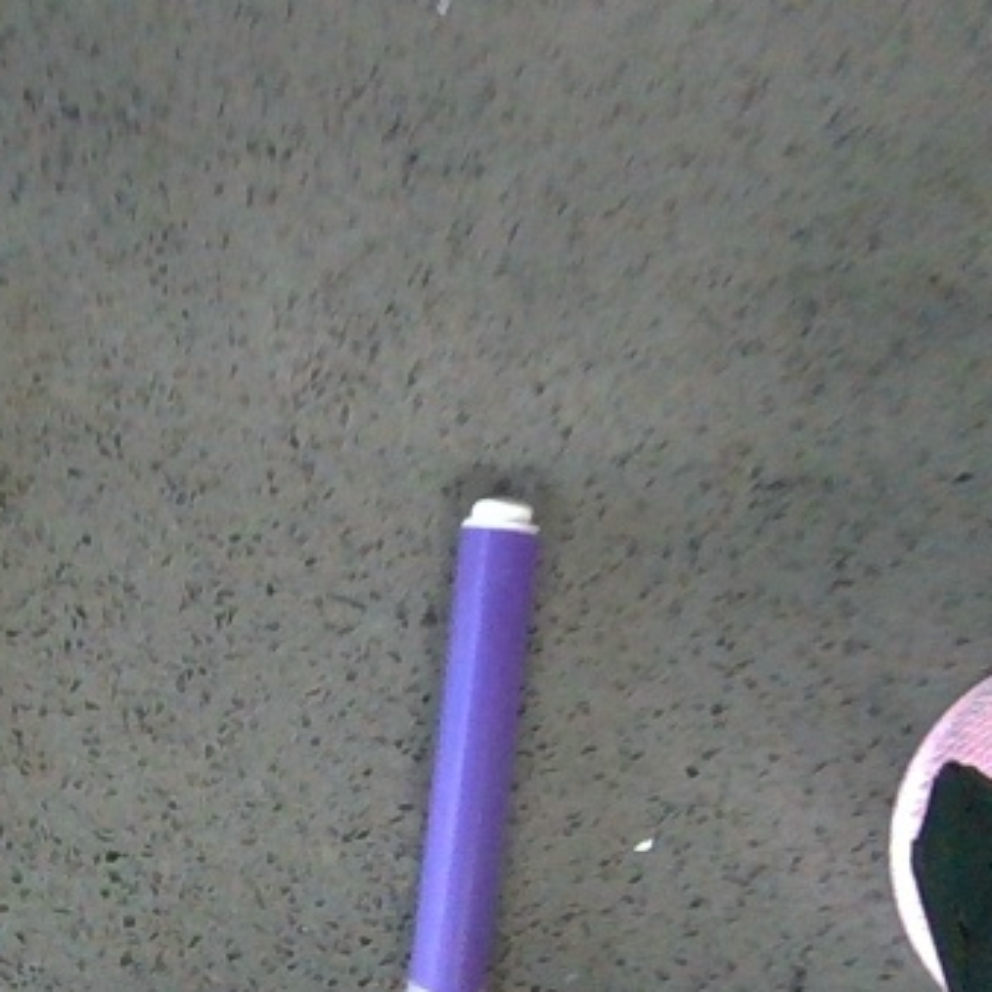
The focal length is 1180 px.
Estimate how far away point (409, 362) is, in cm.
24.2
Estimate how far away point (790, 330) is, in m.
0.24
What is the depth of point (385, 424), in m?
0.24
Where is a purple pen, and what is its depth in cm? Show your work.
Pixel: (473, 752)
Endpoints: (427, 833), (500, 841)
Span in the image = sqrt((500 - 427)^2 + (841 - 833)^2) = 73 px
True span ≈ 1.4 cm
Distance = focal length * true span / span in the image = 1180 * 1.4 / 73 = 22.6 cm
